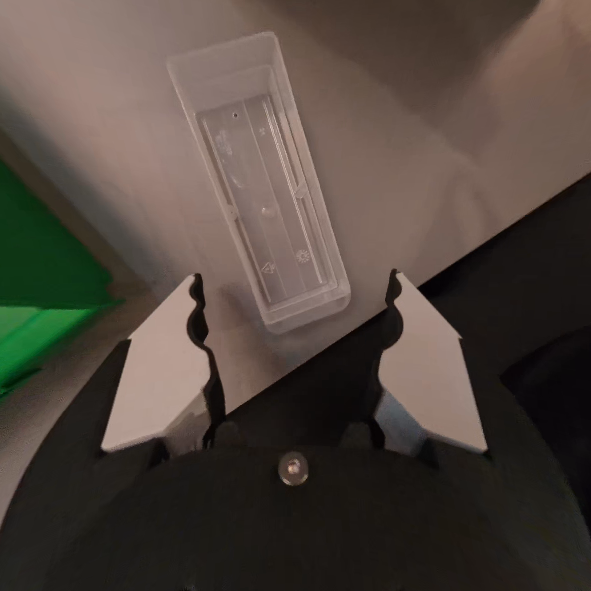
<question>How far into the scene is the worktop at (96, 112), counting from the camera? No need to be exact.</question>
<answer>148mm</answer>
<question>Estimate how far from the lens the surface at (510, 122) is. No need to be exact.</question>
<answer>192mm</answer>
<question>How far is the surface at (533, 208) from the surface at (215, 202)? No need to be exact.</question>
<answer>255mm</answer>
<question>Tell me the distance between the camera and the surface at (285, 237). No need to be exact.</question>
<answer>178mm</answer>
<question>Who's closer to the camera, the surface at (411, 101) or the surface at (434, 359)?</question>
<answer>the surface at (434, 359)</answer>
